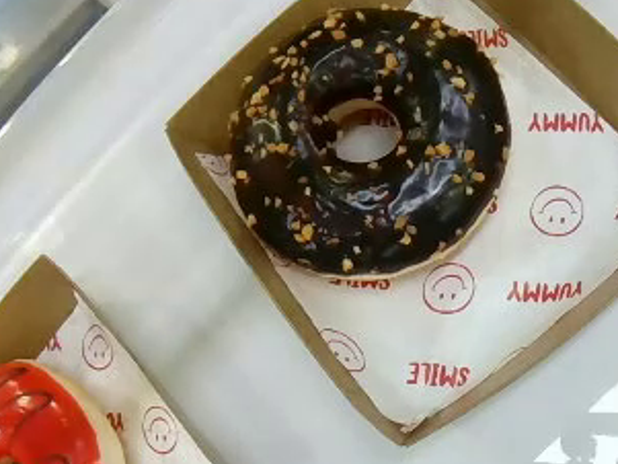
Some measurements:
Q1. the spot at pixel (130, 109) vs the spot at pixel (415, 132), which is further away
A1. The spot at pixel (130, 109).

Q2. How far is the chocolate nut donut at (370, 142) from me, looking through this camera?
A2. 24.1 centimeters.

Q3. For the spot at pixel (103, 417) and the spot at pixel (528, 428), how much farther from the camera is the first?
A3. 3.5 centimeters.

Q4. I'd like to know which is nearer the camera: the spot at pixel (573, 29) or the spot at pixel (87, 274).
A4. The spot at pixel (573, 29).

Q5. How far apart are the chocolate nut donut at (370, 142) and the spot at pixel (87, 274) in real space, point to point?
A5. 12.5 centimeters.

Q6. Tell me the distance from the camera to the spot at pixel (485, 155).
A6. 21.8 centimeters.

